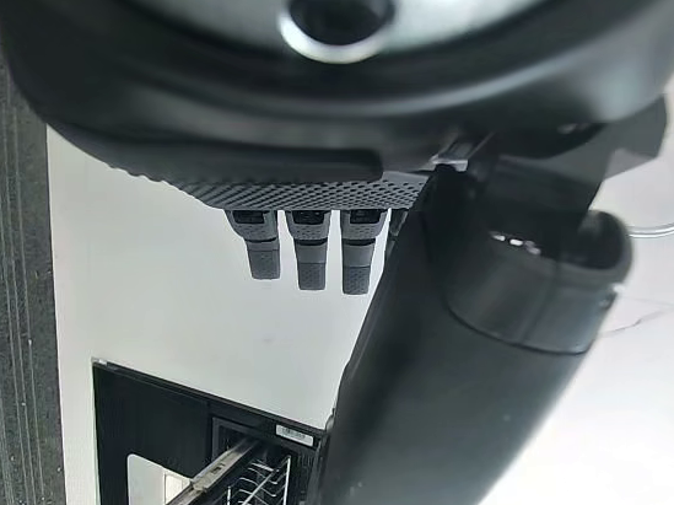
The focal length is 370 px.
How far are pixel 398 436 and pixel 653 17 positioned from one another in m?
0.076

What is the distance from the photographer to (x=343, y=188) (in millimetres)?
98

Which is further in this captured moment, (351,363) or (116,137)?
(351,363)

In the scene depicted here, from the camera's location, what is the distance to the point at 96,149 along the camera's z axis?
0.062m

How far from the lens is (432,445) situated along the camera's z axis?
72 millimetres

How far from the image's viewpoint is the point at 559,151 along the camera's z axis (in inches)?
2.18

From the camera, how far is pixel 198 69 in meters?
0.051

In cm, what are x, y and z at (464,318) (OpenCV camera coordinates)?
(2.1, 1.1, 6.1)

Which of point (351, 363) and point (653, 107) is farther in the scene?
point (351, 363)

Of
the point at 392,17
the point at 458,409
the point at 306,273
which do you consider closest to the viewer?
the point at 392,17

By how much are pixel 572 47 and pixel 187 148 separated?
5.5 cm

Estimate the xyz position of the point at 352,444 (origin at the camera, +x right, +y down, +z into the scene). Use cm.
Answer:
(0.4, 4.3, 8.0)

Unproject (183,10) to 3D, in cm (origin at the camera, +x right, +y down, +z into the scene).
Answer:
(-1.8, -2.9, 4.7)

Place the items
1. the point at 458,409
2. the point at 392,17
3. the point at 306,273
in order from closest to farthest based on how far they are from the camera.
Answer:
the point at 392,17
the point at 458,409
the point at 306,273

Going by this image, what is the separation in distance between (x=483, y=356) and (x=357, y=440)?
1.40 inches

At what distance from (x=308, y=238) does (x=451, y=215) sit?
10.7 centimetres

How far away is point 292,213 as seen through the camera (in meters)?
0.140

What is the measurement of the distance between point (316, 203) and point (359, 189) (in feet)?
0.057

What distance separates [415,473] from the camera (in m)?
0.076

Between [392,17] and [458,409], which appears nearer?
[392,17]

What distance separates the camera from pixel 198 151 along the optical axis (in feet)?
0.206

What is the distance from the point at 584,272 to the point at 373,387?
4.2 cm

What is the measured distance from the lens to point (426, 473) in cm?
7.5
